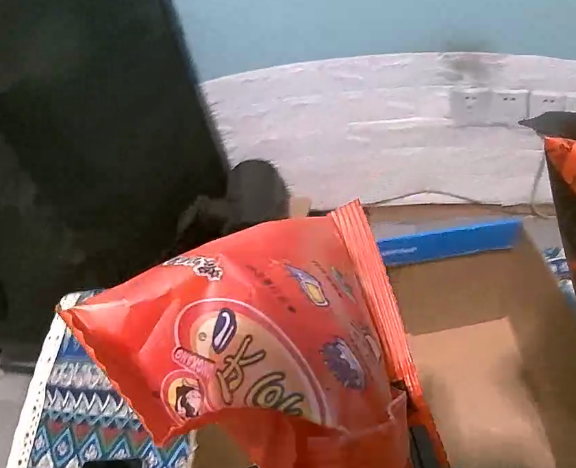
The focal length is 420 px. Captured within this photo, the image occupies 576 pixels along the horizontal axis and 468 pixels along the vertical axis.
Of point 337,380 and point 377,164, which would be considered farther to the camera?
point 377,164

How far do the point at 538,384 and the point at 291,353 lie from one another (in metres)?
0.278

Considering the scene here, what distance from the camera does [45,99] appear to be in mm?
451

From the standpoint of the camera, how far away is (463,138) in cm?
85.7

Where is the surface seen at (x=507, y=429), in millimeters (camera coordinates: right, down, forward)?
(166, 143, 262)

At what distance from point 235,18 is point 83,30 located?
1.117 feet

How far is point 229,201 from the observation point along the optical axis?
2.862 feet

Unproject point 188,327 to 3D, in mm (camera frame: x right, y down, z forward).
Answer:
(-18, 16, 73)

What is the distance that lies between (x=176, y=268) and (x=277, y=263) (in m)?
0.021

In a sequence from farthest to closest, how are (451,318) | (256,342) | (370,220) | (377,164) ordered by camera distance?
(370,220)
(377,164)
(451,318)
(256,342)

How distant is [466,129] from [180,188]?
0.599 m

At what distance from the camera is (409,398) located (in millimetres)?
113

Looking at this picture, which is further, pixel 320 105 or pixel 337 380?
pixel 320 105

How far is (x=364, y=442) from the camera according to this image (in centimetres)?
7.0

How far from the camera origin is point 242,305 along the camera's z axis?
0.247 feet

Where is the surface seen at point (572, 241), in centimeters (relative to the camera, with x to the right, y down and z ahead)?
(8.4, -0.2, 10.5)

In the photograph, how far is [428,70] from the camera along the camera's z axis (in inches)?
30.46

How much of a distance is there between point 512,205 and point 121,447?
97.4 centimetres

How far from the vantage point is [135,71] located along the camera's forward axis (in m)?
0.632

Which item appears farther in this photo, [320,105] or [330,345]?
[320,105]

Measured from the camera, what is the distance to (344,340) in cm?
8.4

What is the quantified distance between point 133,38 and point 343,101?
442mm

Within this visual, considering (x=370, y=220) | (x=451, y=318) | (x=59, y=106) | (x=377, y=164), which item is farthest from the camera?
(x=370, y=220)
